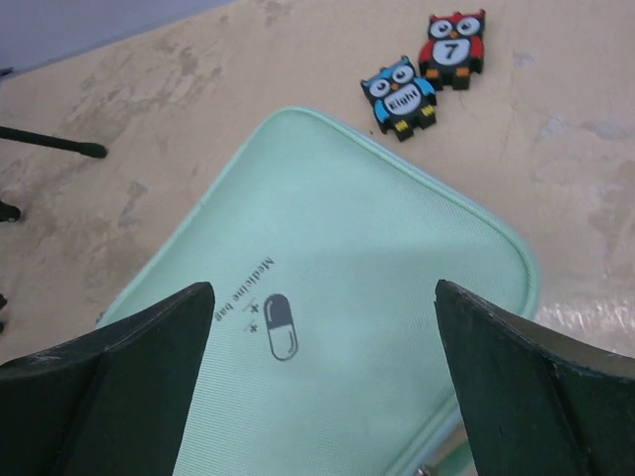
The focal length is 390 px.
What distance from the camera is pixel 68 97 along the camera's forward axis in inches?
21.88

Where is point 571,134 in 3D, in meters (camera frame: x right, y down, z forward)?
(0.189, -0.084, 0.296)

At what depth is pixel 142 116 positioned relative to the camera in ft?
1.59

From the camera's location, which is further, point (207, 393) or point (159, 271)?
point (159, 271)

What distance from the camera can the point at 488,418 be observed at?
0.331ft

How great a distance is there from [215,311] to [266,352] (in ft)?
0.15

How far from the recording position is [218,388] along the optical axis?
0.23 metres

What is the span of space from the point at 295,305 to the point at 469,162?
0.631 feet

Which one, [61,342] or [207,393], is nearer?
[207,393]

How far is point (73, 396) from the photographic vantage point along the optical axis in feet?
0.23

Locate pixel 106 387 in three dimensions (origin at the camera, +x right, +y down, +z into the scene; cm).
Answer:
(-4.5, 2.9, 7.9)

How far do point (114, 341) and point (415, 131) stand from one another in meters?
0.31

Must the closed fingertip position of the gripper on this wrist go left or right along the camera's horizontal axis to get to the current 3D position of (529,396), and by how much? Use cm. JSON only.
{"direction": "right", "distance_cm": 4.4}

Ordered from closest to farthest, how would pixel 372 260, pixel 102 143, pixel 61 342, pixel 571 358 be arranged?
pixel 571 358 < pixel 372 260 < pixel 61 342 < pixel 102 143

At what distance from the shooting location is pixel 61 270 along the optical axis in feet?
1.50

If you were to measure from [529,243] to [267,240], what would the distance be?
19.1 cm

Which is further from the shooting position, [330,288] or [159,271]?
[159,271]

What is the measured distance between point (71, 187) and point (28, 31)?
291mm

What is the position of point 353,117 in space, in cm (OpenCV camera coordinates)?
(2.7, -12.1, 37.1)

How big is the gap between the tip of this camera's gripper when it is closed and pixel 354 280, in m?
0.08

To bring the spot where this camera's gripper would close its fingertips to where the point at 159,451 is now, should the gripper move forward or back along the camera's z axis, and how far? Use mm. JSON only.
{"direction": "back", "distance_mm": 46}

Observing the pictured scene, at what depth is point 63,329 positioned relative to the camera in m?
0.43

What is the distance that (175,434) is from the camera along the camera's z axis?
0.374 feet

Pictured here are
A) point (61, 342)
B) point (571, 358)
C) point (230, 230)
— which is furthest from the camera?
point (61, 342)

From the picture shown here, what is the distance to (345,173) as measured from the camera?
0.25 meters

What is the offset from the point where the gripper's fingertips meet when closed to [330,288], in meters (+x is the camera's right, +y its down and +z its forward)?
(0.005, 0.008, 0.078)

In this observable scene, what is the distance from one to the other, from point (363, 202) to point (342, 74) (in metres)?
0.21
